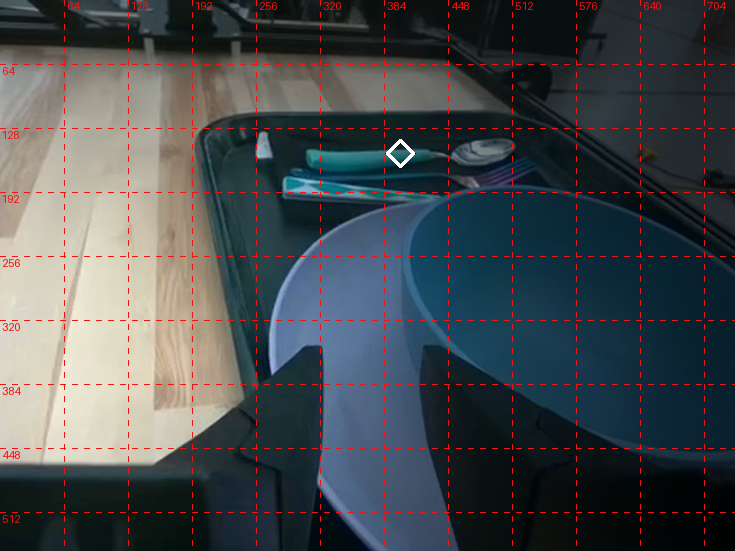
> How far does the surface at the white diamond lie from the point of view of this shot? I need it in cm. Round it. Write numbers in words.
forty-three centimetres
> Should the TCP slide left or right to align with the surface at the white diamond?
right
